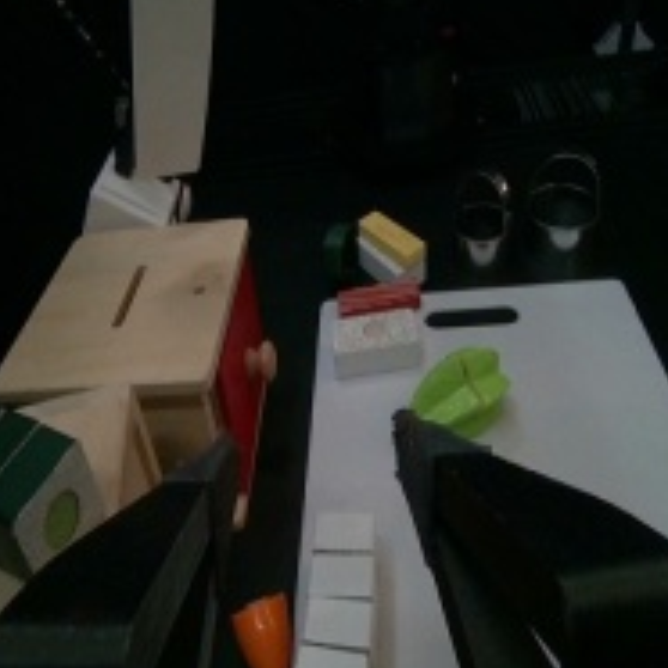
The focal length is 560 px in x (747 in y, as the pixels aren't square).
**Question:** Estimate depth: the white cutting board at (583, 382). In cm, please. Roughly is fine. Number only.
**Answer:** 42

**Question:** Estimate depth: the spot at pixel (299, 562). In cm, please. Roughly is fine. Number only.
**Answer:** 34

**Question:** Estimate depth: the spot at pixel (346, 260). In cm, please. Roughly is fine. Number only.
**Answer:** 53

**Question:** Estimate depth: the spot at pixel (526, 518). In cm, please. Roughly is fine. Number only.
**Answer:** 9

